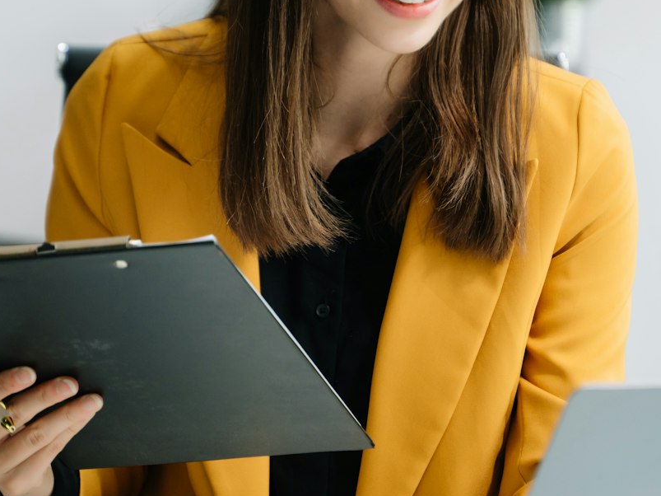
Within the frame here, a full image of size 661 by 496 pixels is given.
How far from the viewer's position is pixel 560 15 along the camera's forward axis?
2582mm

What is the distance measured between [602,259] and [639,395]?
2.01ft

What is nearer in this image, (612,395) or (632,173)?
(612,395)

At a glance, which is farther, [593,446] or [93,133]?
[93,133]

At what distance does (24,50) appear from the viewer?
9.58 feet

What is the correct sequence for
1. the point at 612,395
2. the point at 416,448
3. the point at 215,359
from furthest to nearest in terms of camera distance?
the point at 416,448 > the point at 215,359 > the point at 612,395

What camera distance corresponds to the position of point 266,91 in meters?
1.28

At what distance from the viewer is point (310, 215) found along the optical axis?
1266mm

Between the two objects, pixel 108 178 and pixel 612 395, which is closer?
pixel 612 395

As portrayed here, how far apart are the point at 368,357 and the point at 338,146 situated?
22cm

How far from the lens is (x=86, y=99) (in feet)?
4.41

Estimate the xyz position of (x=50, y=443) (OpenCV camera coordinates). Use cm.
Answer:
(-21, 15, 103)

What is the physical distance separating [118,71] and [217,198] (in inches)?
7.4

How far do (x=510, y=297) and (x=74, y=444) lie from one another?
0.43m

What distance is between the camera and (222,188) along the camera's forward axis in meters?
1.27

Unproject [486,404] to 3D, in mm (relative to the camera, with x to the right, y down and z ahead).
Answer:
(145, 144, 1246)

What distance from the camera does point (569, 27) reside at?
8.50ft

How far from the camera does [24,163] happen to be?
2.93 meters

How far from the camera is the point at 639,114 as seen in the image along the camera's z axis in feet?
9.56

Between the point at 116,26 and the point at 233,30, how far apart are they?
1672 mm

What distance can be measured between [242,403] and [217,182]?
1.15 ft

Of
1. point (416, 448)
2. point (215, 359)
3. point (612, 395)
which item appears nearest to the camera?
point (612, 395)

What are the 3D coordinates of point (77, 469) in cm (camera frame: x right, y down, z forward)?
(-22, 19, 116)
